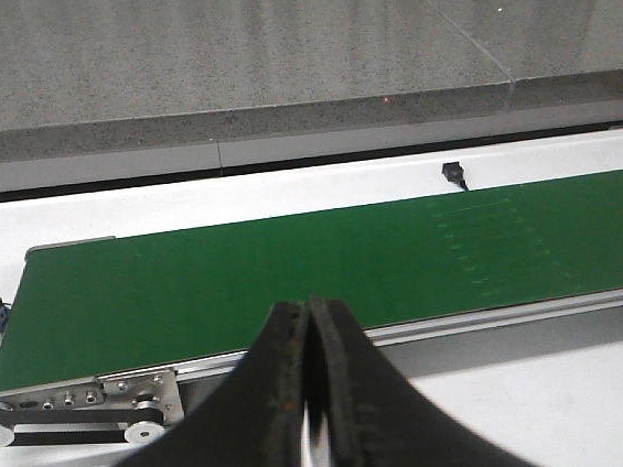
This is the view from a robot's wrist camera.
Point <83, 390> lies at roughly 38.4 centimeters from the camera.
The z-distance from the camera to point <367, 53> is 74.0 centimeters.
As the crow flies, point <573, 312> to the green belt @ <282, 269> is 23.8 centimeters.
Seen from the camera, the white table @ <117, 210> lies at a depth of 63.9 centimeters.
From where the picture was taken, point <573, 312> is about 44.2 centimeters away.
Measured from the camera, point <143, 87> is 67.4 centimeters away.
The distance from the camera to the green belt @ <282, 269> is 46.4 centimeters.
